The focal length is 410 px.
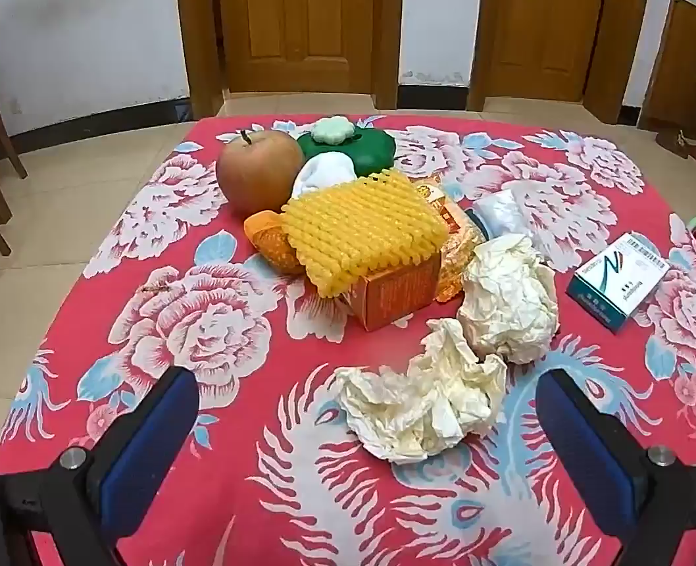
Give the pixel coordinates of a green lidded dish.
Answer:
(348,145)

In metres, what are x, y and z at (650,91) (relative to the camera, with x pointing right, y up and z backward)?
(1.775, 1.095, -1.679)

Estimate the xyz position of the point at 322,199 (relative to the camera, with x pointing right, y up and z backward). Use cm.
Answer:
(-1.5, 4.9, -23.8)

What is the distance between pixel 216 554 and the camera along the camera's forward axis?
0.476 feet

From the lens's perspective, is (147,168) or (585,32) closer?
(147,168)

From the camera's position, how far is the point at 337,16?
64.99 inches

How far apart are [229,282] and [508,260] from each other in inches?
6.91

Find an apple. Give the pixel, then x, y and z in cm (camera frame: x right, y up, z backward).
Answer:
(260,172), at (-6.4, 7.9, -27.8)

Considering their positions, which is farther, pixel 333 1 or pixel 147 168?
pixel 333 1

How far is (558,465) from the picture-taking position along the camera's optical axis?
17.1cm

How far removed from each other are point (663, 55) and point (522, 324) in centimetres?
249.7

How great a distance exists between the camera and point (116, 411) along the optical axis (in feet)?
0.635

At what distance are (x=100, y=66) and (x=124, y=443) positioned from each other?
6.923 ft

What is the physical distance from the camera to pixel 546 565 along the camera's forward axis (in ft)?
0.444

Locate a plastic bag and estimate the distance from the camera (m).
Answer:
(498, 211), 0.276 m

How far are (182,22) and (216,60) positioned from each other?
346 millimetres

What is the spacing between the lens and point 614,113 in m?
1.822

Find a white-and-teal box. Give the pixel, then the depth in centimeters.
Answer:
(617, 280), 23.3 centimeters

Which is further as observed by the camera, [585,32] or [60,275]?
[585,32]

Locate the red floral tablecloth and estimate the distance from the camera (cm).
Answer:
(243,511), 16.2 cm

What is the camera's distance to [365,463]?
0.180m

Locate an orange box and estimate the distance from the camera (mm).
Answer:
(393, 297), 225 mm

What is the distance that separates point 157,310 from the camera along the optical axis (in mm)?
247
